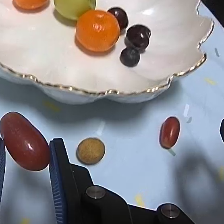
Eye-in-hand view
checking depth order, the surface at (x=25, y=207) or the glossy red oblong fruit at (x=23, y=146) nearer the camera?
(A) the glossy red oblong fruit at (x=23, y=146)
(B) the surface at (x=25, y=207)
(A) the glossy red oblong fruit at (x=23, y=146)
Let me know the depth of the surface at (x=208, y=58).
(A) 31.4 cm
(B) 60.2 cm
(A) 31.4 cm
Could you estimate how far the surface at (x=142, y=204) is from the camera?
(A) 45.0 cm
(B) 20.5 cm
(B) 20.5 cm
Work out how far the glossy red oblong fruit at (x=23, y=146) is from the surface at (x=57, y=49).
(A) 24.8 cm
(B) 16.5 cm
(B) 16.5 cm
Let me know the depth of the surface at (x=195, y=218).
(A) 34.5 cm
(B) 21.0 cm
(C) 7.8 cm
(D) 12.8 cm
(B) 21.0 cm
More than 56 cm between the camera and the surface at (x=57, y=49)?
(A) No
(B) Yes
(A) No
